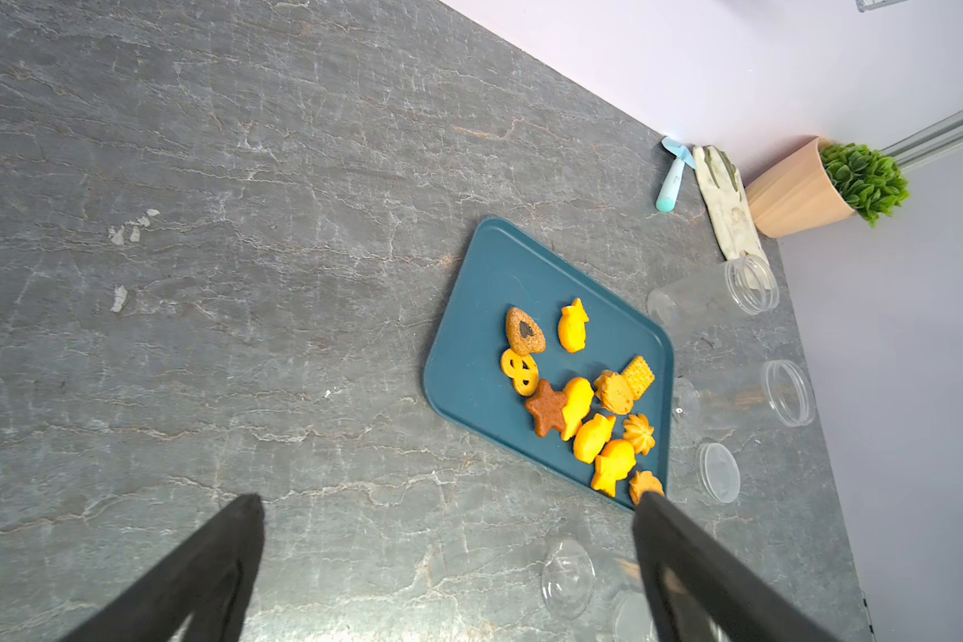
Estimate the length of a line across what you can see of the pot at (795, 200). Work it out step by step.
Real size ≈ 11.9 cm
Opposite edges: (783, 159), (809, 228)
Size in the image = √((809 - 783)² + (228 - 159)²) = 74 px
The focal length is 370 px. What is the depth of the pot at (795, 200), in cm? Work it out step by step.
Distance from the camera = focal length × real size / size in the image = 370 × 11.9 / 74 = 59.5 cm
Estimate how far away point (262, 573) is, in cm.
25.5
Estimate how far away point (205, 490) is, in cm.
25.5
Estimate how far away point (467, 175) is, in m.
0.434
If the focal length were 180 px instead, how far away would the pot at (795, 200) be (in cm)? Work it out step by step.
Distance from the camera = focal length × real size / size in the image = 180 × 11.9 / 74 = 28.9 cm
